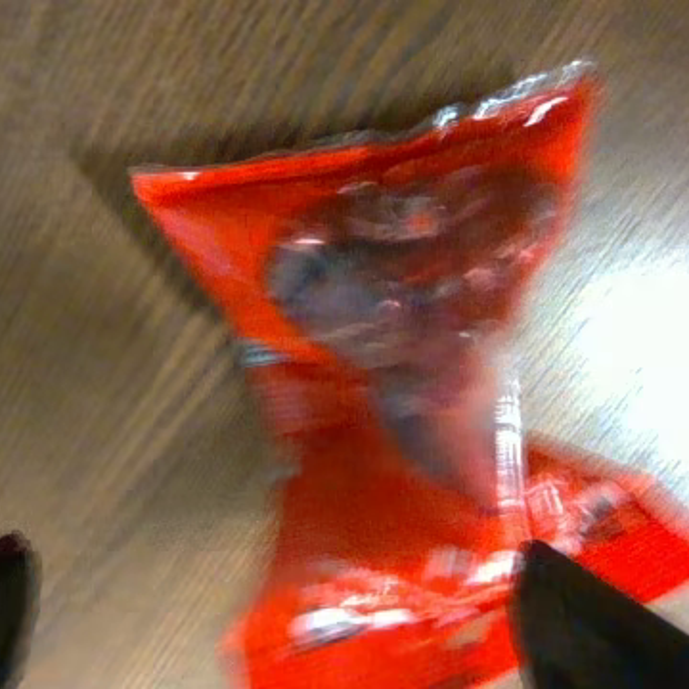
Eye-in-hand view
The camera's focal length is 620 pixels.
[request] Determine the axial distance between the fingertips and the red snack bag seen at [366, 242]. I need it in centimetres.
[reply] 7.6 cm
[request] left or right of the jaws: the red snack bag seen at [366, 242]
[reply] Right
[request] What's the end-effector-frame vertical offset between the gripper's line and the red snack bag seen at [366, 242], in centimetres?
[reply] Up 3.1 cm
